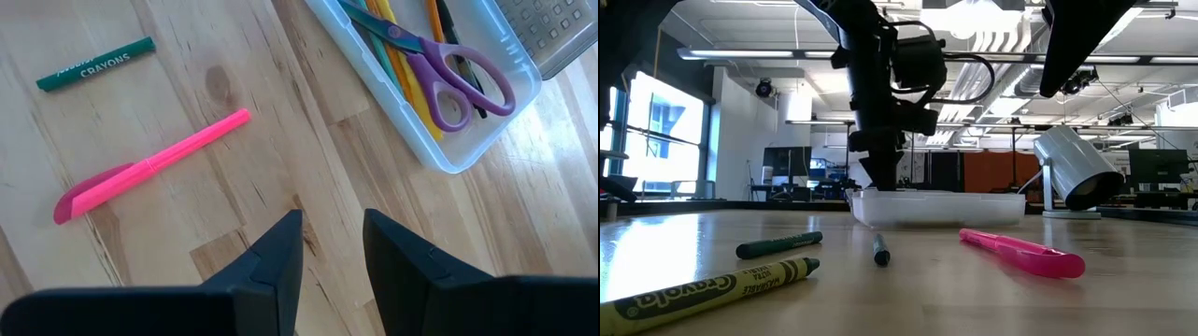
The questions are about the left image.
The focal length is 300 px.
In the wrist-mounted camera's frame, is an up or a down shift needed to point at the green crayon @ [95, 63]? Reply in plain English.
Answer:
To line up on the green crayon @ [95, 63], the camera view shows the gripper should go up.
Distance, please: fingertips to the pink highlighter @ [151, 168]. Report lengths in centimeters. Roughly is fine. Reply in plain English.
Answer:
The separation between the fingertips and the pink highlighter @ [151, 168] measures 14 centimeters.
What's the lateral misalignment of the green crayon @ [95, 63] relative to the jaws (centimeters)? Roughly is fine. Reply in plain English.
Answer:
Measured left/right from the fingertips, the green crayon @ [95, 63] sits 15 centimeters to the left.
